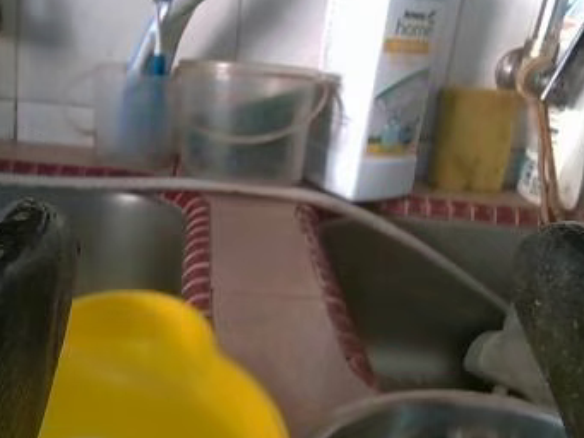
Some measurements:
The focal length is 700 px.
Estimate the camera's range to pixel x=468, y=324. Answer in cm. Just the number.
59.4
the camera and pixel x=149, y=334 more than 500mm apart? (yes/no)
No.
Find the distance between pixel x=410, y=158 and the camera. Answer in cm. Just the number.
56.4
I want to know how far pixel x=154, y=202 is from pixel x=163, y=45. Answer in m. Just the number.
0.121
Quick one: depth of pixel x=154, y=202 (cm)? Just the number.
52.2
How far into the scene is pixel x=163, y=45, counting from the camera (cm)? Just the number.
52.1
